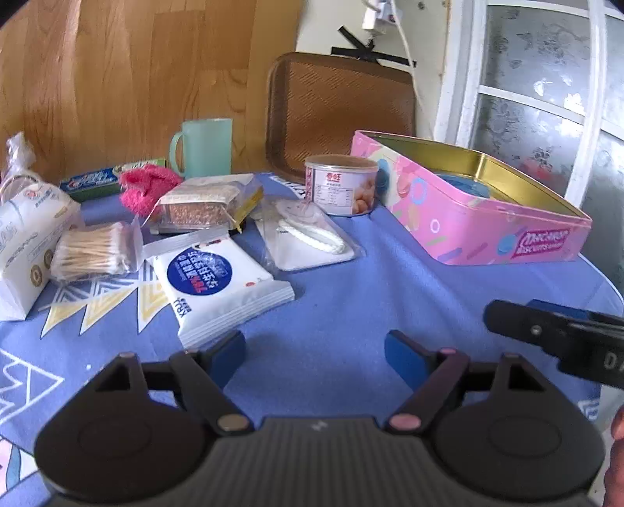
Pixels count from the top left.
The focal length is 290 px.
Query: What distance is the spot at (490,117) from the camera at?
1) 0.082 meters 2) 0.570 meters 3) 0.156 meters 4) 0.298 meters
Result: 2
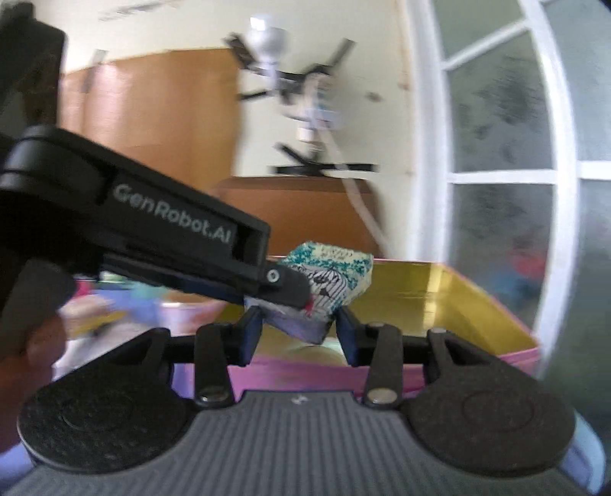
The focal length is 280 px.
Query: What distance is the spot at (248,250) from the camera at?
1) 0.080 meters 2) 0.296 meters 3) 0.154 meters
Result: 1
